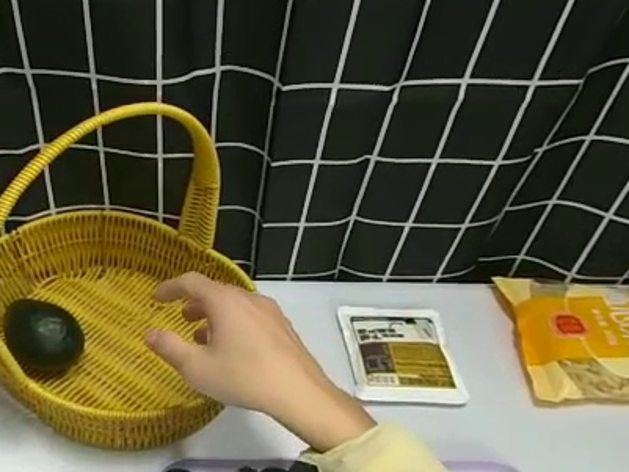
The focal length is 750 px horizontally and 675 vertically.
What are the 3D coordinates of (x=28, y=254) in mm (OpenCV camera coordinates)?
(-272, 19, 680)

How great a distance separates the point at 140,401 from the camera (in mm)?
627

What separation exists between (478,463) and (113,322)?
342mm

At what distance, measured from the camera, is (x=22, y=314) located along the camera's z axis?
60.8 centimetres

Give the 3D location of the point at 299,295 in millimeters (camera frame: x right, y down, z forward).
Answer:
(-15, 66, 745)

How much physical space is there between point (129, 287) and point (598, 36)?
1.513 ft

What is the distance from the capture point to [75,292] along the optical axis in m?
0.708

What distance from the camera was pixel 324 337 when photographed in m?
0.708

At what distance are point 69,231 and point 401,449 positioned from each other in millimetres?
421

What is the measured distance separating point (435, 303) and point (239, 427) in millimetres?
264

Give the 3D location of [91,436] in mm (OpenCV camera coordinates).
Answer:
(-178, 180, 575)

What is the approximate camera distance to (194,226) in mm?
671

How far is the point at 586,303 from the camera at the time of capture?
75.9 centimetres

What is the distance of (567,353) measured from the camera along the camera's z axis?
0.719 m

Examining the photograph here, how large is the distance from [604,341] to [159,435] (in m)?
0.409

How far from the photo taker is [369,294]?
0.762 meters

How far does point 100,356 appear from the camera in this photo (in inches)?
25.49
